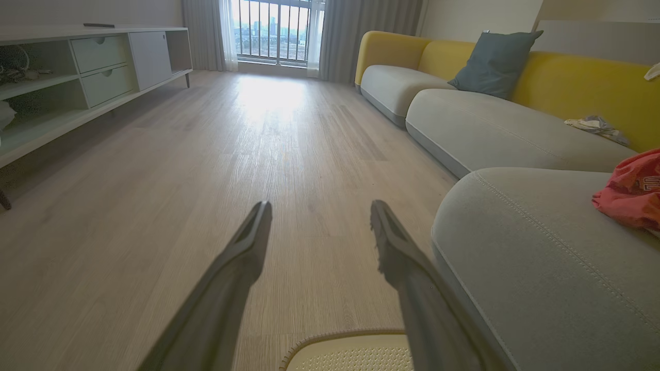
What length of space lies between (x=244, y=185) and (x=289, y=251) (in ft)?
1.328

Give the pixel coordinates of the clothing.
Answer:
(629,188)

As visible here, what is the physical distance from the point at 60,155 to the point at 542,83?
97.04 inches

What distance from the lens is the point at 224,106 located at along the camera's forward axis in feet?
6.304

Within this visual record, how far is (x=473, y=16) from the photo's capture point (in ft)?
7.808

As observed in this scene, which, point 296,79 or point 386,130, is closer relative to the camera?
point 386,130

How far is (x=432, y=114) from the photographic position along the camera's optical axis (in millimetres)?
1468

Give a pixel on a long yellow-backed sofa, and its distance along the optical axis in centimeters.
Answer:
(495, 124), 105.3 centimeters

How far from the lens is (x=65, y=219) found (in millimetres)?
767

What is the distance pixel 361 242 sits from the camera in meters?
0.829

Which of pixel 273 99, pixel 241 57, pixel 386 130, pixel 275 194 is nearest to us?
pixel 275 194

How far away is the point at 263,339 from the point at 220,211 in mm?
484

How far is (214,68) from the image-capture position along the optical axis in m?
3.062

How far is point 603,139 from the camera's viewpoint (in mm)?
953

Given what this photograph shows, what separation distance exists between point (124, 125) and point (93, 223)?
90.1 centimetres

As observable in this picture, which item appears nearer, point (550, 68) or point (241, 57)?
point (550, 68)

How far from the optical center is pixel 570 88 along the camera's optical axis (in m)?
1.234

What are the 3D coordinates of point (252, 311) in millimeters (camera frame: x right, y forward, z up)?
(-176, 592, -315)

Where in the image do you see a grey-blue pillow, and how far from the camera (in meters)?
(492, 62), 1.583 meters

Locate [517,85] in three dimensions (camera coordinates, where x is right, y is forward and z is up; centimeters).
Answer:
(116.9, 152.1, 57.3)
